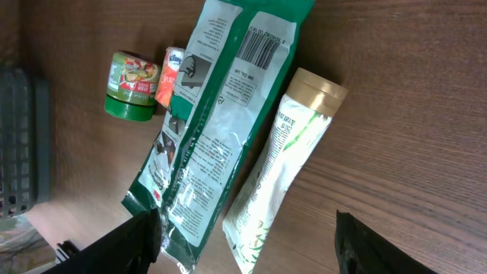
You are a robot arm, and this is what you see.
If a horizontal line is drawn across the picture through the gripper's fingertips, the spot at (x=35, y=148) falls above it.
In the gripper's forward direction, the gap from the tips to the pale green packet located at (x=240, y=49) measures 175 millimetres.
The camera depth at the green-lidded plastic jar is 317 millimetres.
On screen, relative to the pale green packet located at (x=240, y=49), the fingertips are lower.
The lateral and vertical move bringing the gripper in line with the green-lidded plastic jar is 140 millimetres to the left and 10 millimetres up.
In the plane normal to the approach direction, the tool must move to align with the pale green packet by 2 millimetres to the left and 49 millimetres up.
